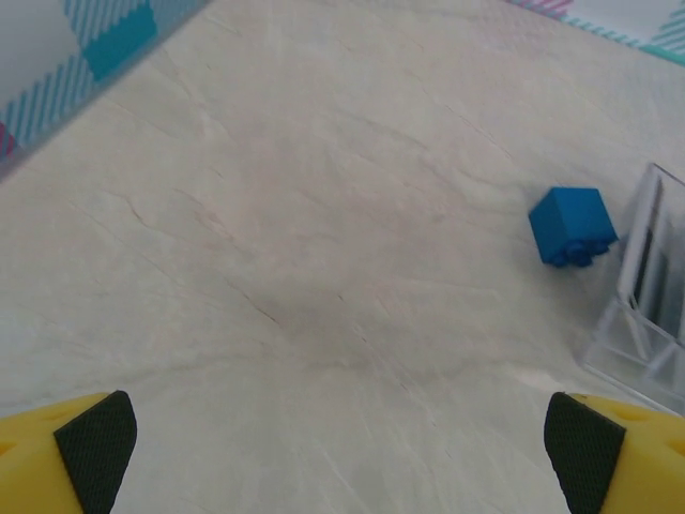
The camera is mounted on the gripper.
Estimate how far from the lens the point at <141, 223> is. Round it. Spell it out.
=> Twenty-six centimetres.
Estimate how far from the lens the smaller blue block at <573, 225> is. Round it. Spell it out.
=> Twenty-five centimetres.
is the point at <596, 147> more distant from the lens than the point at <71, 154>
=> Yes.
how about the point at <445, 392>, is it farther than 34 centimetres from the camera
=> No.
So how far is the smaller blue block at <573, 225> from the point at <632, 392>? Round it. Spell it out.
=> Ten centimetres.
depth of the point at <632, 392>
Round it. Spell it out.
=> Twenty-four centimetres.
What is the distance between the camera and the point at <580, 237>? Round it. Spell it out.
=> Twenty-five centimetres.
What's the distance to the point at <538, 317> from the camera position? Round it. Spell it out.
=> Twenty-five centimetres.
